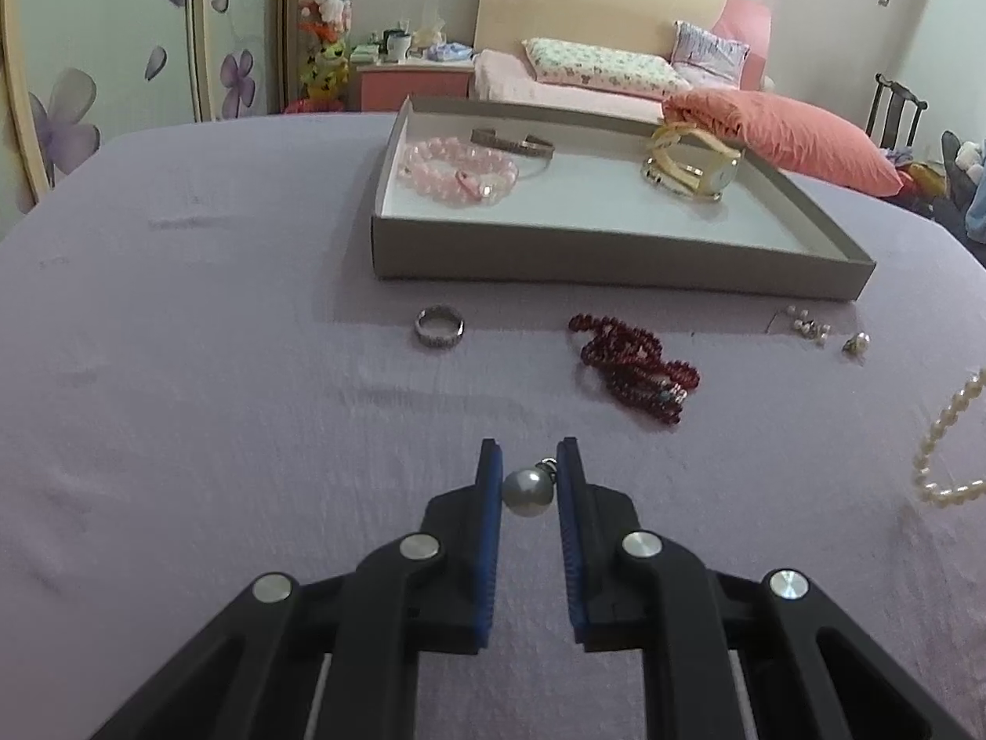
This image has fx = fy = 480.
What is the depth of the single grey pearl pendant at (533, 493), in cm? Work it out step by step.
Real size ≈ 1.3 cm
Opposite edges: (523, 467), (541, 513)
Apparent size = √((541 - 523)² + (513 - 467)²) = 49 px
Distance = focal length · real size / apparent size = 480 · 1.3 / 49 = 12.7 cm
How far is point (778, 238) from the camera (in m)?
0.343
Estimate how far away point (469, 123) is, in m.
0.370
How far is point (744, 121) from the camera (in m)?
1.113
